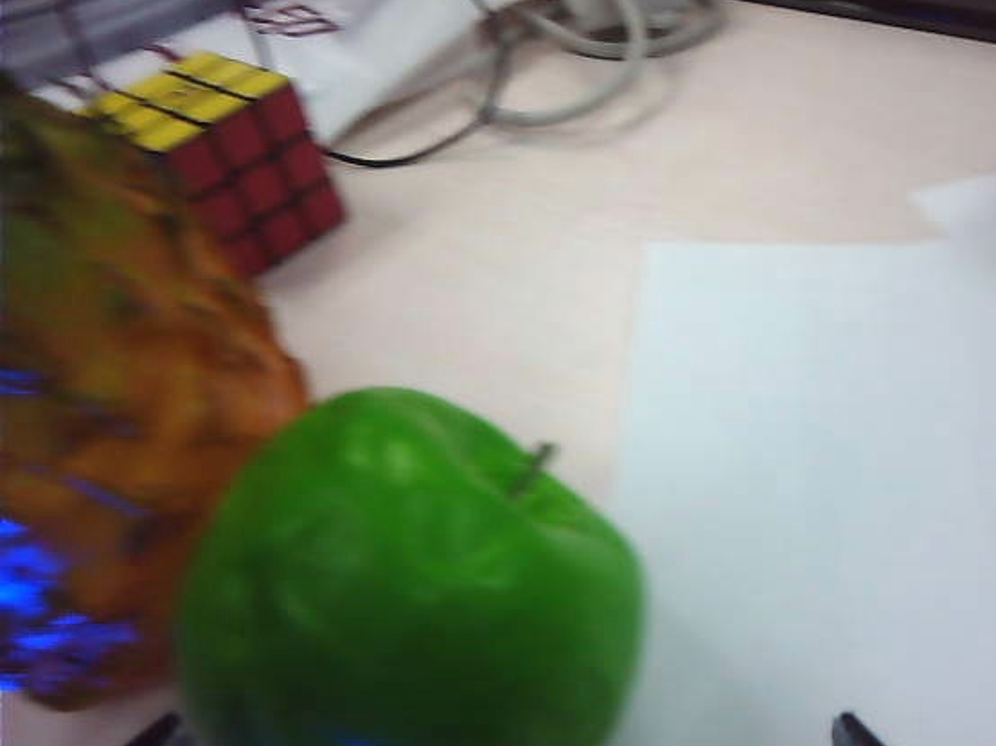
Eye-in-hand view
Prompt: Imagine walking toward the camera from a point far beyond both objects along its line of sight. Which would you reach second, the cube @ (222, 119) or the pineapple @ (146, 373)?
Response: The pineapple.

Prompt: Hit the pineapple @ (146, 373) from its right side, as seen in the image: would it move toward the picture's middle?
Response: No.

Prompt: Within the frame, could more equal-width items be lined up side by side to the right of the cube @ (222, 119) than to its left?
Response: Yes.

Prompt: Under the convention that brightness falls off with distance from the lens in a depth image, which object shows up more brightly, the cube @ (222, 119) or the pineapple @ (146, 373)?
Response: The pineapple.

